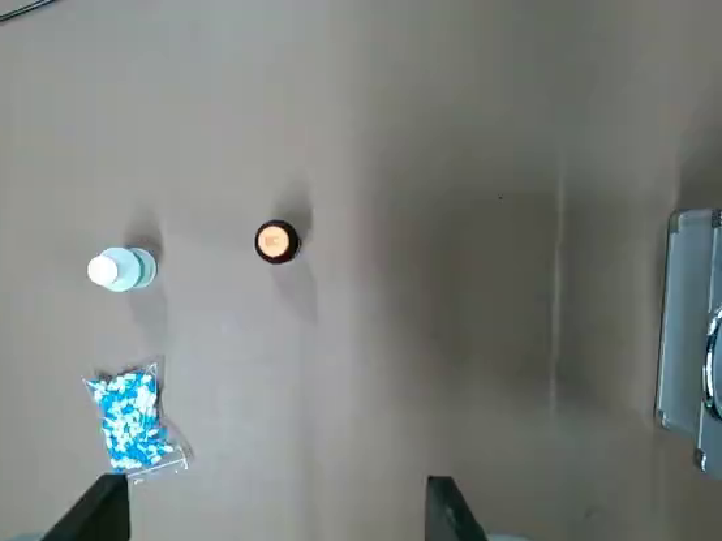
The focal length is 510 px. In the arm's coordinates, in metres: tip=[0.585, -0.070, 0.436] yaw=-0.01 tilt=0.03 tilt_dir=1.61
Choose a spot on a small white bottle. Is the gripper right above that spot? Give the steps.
Small white bottle: at (120, 270)
Spot straight below the gripper: (307, 326)
Error right in the image ≈ -0.185 m
Error up in the image ≈ 0.065 m
Image right, in the arm's axes = (cos(yaw), sin(yaw)) = (cos(-0.01), sin(-0.01)) = (1.000, -0.010)
Image up, in the arm's axes = (-sin(yaw), cos(yaw)) = (0.010, 1.000)
Move = error right × image right + error up × image up = -0.185 × (1.000, -0.010) + 0.065 × (0.010, 1.000) = (-0.184, 0.067) m
Goal = tip + move = (0.585, -0.070) + (-0.184, 0.067) = (0.401, -0.003) m
Length of the move = √((-0.184)² + 0.067²) = 0.196 m
Lined up (within 0.02 m)? 0.196 ≥ 0.02, so no
